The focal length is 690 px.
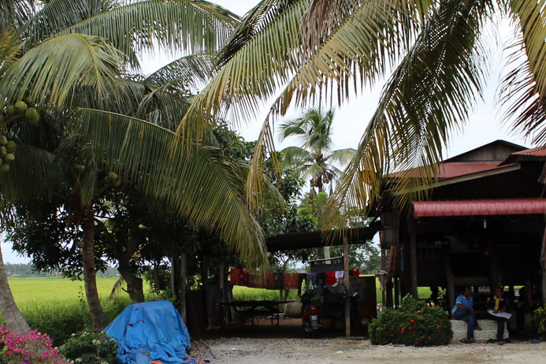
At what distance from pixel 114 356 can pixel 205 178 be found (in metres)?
3.68

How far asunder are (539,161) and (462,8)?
276 inches

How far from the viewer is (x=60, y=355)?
1037cm

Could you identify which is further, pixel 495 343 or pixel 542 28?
pixel 495 343

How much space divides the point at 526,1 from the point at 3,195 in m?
8.27

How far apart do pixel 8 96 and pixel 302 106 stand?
4.18 m

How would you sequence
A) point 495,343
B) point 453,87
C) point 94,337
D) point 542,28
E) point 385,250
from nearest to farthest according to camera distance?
1. point 542,28
2. point 453,87
3. point 94,337
4. point 495,343
5. point 385,250

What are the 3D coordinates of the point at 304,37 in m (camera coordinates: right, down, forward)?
(0.32, -1.49, 7.29)

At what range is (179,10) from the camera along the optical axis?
9817mm

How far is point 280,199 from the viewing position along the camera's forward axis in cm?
1182

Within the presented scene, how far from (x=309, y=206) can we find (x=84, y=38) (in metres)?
18.1

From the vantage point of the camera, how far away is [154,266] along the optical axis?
15968 mm

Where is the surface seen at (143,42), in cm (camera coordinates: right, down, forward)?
(-198, -211, 1060)

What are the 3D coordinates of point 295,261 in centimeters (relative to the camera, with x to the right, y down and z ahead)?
(74, 273, 2376)

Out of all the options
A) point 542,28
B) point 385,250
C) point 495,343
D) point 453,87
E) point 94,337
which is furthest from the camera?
point 385,250

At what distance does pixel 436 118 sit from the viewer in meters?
9.01

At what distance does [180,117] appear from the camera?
1139cm

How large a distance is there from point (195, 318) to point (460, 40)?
31.0ft

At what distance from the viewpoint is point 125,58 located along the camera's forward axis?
33.4ft

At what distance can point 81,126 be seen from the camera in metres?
10.2

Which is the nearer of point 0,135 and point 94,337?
point 0,135

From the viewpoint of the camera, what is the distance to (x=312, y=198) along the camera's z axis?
27.5 m

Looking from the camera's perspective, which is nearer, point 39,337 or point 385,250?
point 39,337
